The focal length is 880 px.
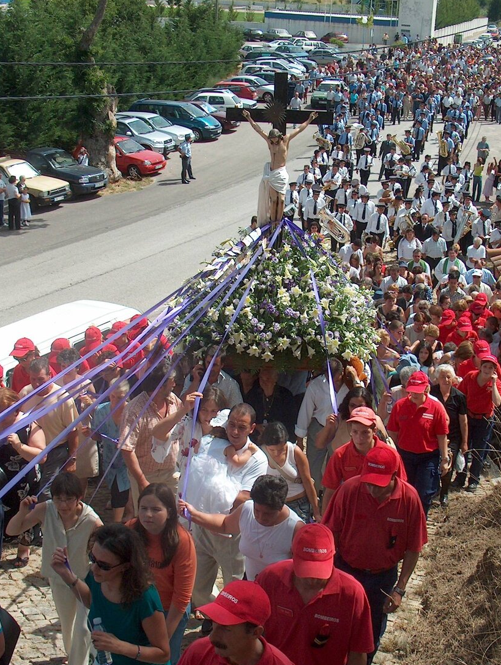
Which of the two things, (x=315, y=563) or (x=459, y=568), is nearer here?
(x=315, y=563)

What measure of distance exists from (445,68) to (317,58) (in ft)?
36.1

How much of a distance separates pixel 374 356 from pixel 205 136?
27.5 meters

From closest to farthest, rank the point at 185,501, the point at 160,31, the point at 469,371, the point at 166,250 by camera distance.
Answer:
the point at 185,501 → the point at 469,371 → the point at 166,250 → the point at 160,31

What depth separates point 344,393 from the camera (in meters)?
7.82

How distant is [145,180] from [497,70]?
26.2 metres

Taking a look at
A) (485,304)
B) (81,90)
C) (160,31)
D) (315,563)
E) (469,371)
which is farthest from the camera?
(160,31)

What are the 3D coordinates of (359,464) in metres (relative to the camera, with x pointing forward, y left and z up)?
(5.89, -0.73, -0.88)

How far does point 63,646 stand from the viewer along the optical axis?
623 cm

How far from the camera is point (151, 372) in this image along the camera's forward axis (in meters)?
7.23

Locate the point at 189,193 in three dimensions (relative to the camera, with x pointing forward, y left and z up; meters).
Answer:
(27.43, 1.88, 4.30)

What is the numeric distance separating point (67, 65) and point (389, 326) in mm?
17508

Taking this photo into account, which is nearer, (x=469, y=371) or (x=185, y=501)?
(x=185, y=501)

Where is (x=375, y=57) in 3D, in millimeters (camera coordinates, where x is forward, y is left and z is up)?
(52122, -7375, 16138)

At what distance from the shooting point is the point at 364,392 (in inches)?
274

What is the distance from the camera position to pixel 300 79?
41.9 meters

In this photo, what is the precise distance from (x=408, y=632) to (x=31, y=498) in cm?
281

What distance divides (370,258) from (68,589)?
942 centimetres

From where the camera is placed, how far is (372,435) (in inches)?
232

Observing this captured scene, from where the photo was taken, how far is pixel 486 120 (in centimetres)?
4041

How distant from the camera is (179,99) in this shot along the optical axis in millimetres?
39505

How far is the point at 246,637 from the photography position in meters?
3.63

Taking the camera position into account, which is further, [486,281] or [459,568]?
[486,281]
